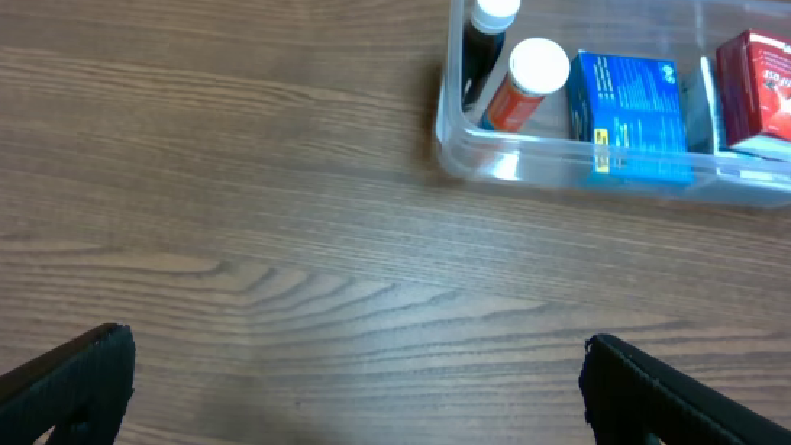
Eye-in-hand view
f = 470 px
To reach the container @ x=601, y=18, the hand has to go right.
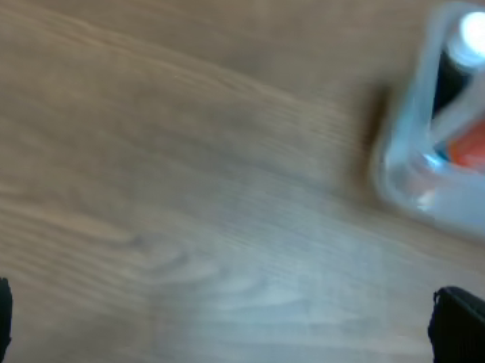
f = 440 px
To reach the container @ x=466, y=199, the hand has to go right.
